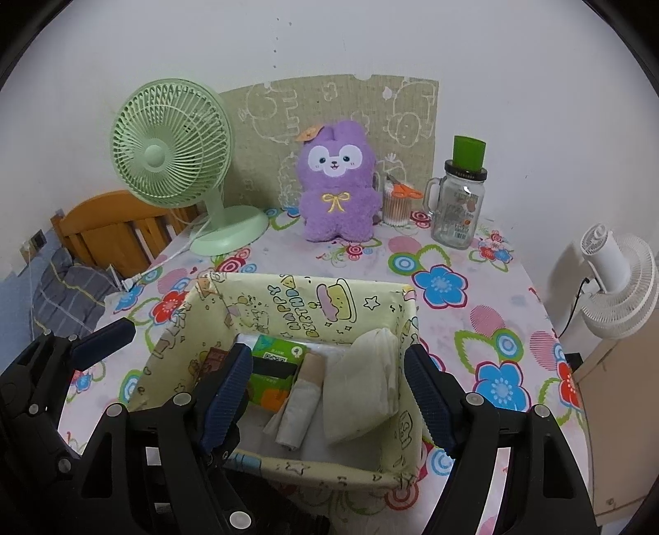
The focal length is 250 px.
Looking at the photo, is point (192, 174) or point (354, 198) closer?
point (192, 174)

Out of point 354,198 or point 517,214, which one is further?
point 517,214

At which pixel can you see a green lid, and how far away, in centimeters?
[469,154], 29.7 centimeters

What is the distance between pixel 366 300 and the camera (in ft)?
0.69

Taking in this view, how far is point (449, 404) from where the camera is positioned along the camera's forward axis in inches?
2.80

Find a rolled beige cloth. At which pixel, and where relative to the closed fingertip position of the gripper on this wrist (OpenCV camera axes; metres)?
(303, 390), offset (-0.022, 0.058, 0.076)

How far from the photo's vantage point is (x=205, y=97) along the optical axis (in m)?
0.24

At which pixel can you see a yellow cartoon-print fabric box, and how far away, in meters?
(313, 304), 0.224 meters

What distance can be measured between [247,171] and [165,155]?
253 millimetres

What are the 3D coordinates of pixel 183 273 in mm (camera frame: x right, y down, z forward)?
(-255, -15, 396)

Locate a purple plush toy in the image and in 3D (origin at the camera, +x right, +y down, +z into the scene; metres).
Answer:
[335, 185], at (0.013, -0.152, 0.381)

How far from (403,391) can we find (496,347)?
18.5 centimetres

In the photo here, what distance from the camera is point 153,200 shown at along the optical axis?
0.32 metres

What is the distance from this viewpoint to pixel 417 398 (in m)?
0.10

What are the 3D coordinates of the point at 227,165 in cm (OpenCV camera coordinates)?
(-14.6, -16.9, 32.1)

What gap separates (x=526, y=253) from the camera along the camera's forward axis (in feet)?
1.68

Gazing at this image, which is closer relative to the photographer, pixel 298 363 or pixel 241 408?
pixel 241 408

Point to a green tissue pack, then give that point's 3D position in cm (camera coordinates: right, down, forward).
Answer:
(276, 362), at (-4.8, 7.5, 22.4)

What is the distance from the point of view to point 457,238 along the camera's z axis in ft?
1.23

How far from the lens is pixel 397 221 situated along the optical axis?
0.45 m

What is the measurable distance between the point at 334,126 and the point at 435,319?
37.0cm

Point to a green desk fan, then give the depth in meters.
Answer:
(176, 152), 0.265 meters

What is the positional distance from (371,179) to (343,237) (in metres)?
0.11
